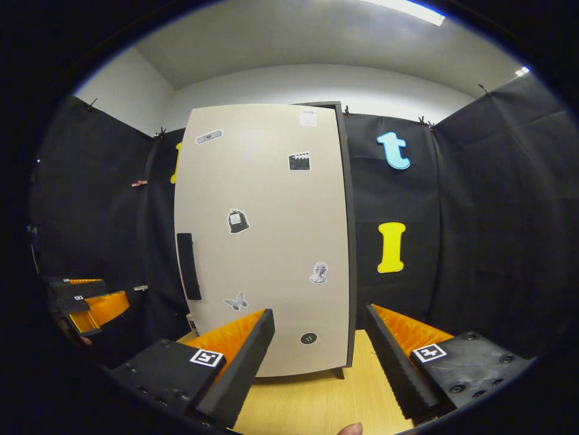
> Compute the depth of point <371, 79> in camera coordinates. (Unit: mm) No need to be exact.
Its depth is about 1045 mm.
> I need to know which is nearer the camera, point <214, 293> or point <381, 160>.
Should be point <214, 293>.
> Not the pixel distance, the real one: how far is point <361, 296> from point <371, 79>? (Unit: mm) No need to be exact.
Roughly 1756 mm in a straight line.
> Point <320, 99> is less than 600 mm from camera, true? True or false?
false
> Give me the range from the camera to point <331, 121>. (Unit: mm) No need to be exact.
388 mm from the camera.
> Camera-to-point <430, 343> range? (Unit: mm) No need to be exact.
Approximately 61 mm.
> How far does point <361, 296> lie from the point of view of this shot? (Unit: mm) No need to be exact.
Point <361, 296> sits about 921 mm away.
